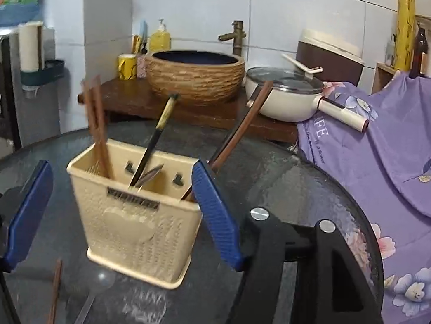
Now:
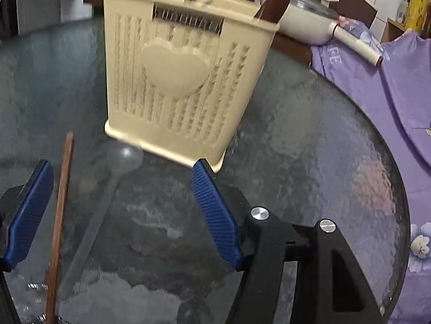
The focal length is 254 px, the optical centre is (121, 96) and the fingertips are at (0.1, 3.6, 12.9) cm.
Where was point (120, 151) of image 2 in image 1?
[96, 275]
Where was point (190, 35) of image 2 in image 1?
[136, 208]
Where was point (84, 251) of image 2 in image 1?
out of view
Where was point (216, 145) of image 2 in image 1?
[171, 270]
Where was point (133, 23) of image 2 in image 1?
[94, 195]
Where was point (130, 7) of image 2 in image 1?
[90, 186]
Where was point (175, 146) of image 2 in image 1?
[140, 270]
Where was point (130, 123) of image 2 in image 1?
[104, 253]
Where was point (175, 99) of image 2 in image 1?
[134, 243]
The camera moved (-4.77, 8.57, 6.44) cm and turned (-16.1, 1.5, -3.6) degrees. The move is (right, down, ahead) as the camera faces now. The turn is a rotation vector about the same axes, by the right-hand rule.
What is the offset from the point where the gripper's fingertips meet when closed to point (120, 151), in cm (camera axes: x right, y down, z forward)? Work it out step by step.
Same point in image 1: (96, 275)
Lens distortion: too large to triangulate
Depth by eye ≈ 26.1 cm
Right of the camera = (x − centre x) × depth ÷ focal length = (120 − 121) × 26.1 ÷ 254 = -0.1 cm
Down from the camera = (y − centre y) × depth ÷ focal length = (151 − 96) × 26.1 ÷ 254 = 5.7 cm
Offset = (right, down, depth) − fingertips = (-0.1, 5.7, 26.1) − (0.1, 3.6, 12.9) = (-0.2, 2.1, 13.2) cm
Between the fingers? no
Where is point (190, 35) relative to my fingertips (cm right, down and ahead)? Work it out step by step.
Same point in image 1: (136, 208)
Lens distortion: too large to triangulate
Depth by eye ≈ 18.0 cm
Right of the camera ≈ 5.1 cm
Down from the camera ≈ -4.5 cm
Offset = (right, down, depth) − fingertips = (5.1, -4.5, 18.0) − (0.1, 3.6, 12.9) = (5.0, -8.1, 5.1) cm
Between the fingers? no
